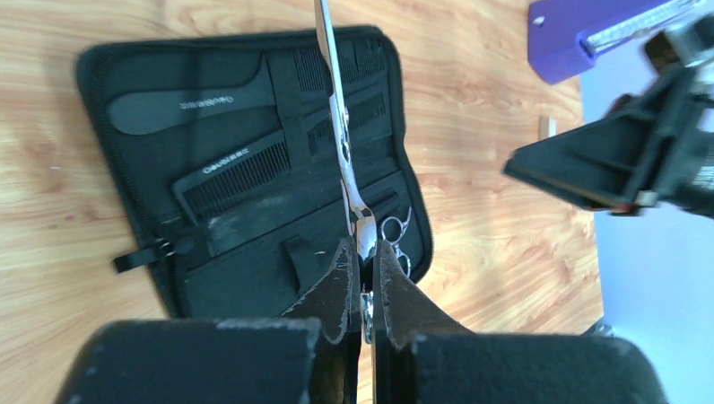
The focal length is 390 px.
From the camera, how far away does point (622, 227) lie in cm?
68.8

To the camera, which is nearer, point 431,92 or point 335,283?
point 335,283

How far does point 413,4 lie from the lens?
38.8 centimetres

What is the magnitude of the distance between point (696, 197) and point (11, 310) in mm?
403

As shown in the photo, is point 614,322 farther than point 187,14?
Yes

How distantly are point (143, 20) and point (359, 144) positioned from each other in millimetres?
162

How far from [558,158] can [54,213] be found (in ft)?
0.986

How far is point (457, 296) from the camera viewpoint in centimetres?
40.1

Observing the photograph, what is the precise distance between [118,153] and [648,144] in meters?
0.308

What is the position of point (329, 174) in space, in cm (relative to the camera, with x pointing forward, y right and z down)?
(29.1, -2.0, -2.0)

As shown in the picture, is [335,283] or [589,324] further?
[589,324]

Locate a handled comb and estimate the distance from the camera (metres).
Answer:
(190, 105), 0.212 metres

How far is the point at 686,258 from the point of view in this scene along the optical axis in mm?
628

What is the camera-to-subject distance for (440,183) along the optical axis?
1.297 ft

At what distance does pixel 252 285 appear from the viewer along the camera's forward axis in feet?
0.807

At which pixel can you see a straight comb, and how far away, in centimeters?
(235, 168), 23.4 centimeters

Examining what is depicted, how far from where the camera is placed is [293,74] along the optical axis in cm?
25.5

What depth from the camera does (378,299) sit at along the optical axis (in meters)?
0.089

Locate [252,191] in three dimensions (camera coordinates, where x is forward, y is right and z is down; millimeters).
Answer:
(246, -65, -6)

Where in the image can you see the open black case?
[253, 271]
